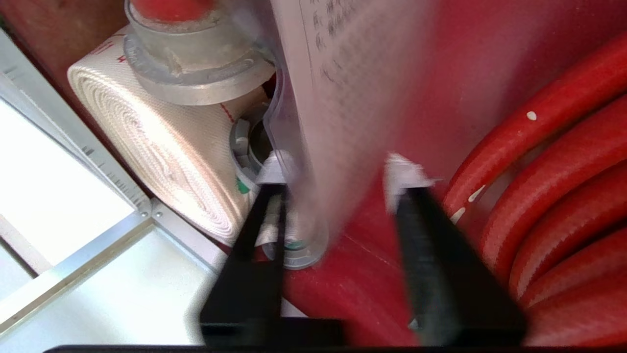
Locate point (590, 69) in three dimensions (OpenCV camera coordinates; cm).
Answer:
(9.7, -3.9, 11.3)

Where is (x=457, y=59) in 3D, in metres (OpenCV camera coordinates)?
(0.087, -0.073, 0.196)

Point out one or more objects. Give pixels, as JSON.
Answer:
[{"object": "card", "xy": [352, 88]}]

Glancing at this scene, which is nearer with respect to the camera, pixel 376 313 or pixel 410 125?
pixel 410 125

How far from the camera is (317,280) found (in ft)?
1.579

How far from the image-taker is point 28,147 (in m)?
0.626

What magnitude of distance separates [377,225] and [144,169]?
0.310 meters

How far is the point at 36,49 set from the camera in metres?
0.276

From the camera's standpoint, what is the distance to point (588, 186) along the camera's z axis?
0.129 metres

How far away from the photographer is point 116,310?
420mm

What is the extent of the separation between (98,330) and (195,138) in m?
0.317

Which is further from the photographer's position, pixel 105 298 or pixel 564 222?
pixel 105 298

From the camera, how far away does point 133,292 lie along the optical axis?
433 millimetres

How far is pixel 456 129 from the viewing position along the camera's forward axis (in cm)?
23.6

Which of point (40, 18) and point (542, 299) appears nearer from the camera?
point (542, 299)

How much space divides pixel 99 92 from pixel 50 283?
0.286 metres

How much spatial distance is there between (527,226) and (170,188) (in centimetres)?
39.5

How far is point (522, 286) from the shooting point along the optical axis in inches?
6.35
